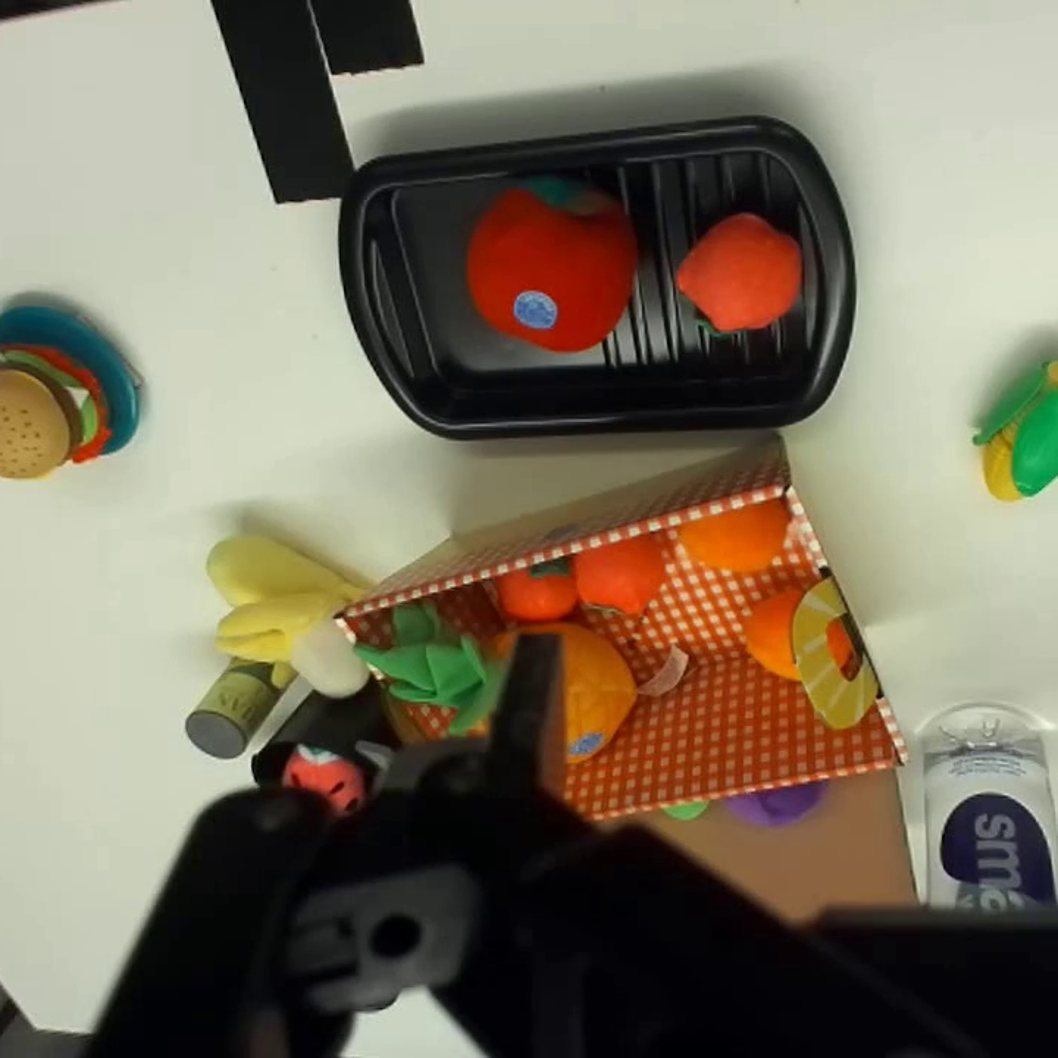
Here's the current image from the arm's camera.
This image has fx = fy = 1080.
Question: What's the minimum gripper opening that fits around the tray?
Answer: Roughly 151 millimeters

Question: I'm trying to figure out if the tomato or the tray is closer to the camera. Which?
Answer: The tomato

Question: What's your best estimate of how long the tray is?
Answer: Roughly 264 millimeters

